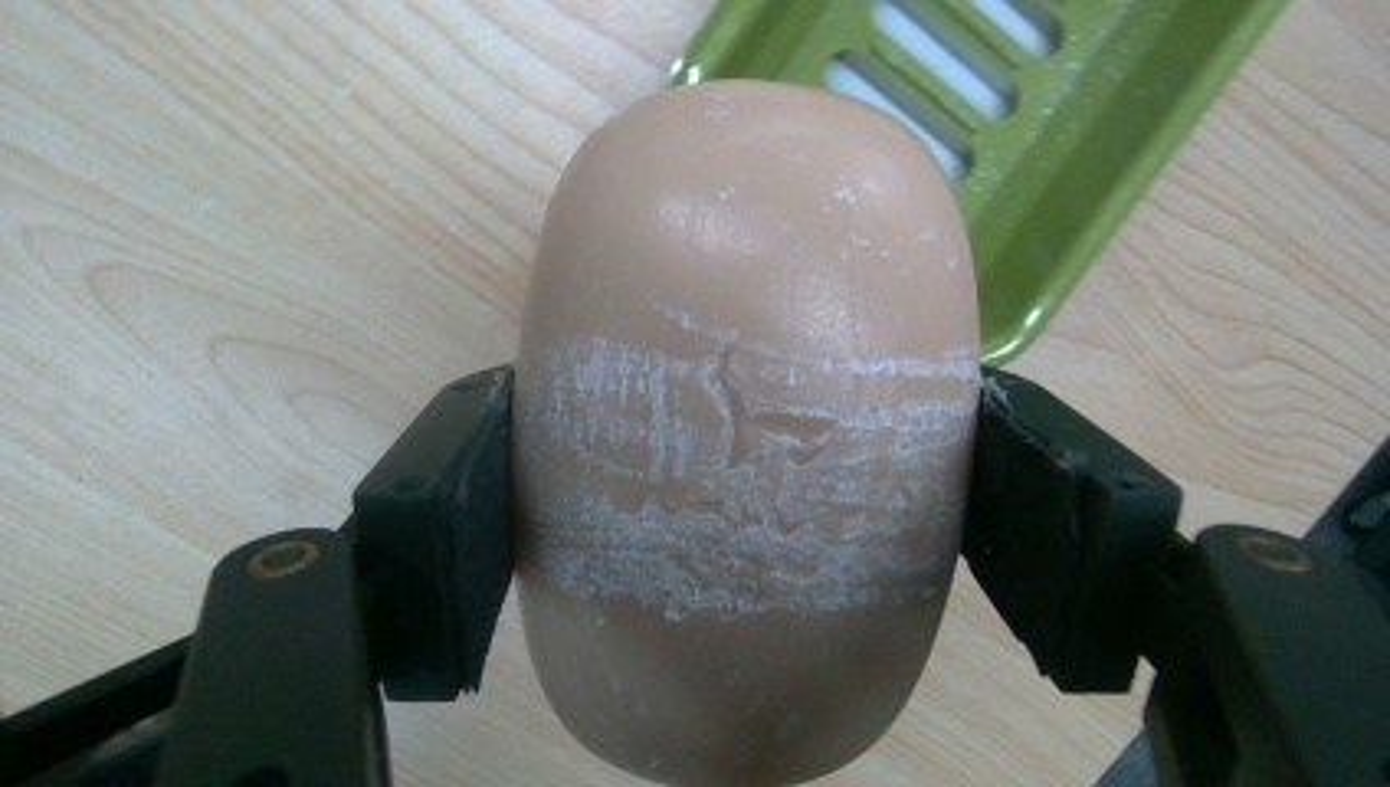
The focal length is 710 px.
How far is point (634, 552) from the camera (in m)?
0.08
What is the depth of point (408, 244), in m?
0.17
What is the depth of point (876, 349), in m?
0.07
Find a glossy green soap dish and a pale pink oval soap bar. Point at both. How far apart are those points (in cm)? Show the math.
Glossy green soap dish: at (1053, 90), depth ~ 17.2 cm
Pale pink oval soap bar: at (749, 355), depth ~ 7.1 cm
Difference across the image ~ 10.8 cm
Depth difference = 17.2 - 7.1 = 10.1 cm
Distance = sqrt(difference across the image**2 + depth difference**2) = sqrt(10.8**2 + 10.1**2) = 14.8 cm
